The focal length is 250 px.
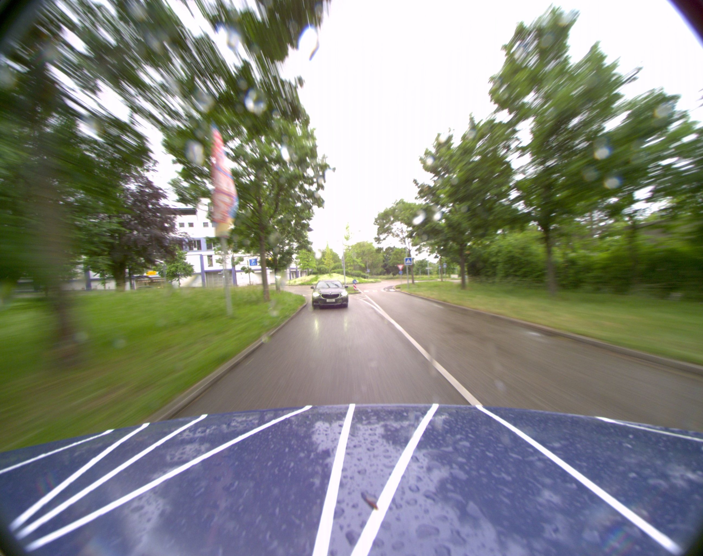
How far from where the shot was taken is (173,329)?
700cm

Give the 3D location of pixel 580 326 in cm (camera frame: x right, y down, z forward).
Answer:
(568, 113, 617)

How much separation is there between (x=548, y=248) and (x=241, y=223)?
12.7 metres

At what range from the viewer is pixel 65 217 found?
1627 centimetres

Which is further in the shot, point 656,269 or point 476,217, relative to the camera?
point 656,269

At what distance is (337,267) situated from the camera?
50255 millimetres

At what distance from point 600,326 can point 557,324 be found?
0.81 m

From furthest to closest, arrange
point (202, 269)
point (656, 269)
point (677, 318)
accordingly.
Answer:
point (202, 269) → point (656, 269) → point (677, 318)

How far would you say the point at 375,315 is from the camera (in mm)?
10360

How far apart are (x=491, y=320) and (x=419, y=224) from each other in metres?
11.5

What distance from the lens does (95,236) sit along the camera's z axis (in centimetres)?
2051

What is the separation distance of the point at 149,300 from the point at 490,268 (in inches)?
1081

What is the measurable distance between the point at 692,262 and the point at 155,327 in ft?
70.4

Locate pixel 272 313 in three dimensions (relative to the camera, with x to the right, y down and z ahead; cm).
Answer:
(-336, 138, 1032)

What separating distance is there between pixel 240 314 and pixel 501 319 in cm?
927

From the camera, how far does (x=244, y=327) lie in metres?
7.89

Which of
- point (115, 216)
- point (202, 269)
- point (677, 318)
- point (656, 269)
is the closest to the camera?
point (115, 216)

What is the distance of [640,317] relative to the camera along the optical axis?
648 centimetres

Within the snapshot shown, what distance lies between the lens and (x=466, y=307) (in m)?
10.7

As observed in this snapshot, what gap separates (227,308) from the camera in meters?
9.96

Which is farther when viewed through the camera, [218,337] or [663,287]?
[663,287]

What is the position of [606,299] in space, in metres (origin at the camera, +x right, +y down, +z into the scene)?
(9.21, 0.68, 8.96)
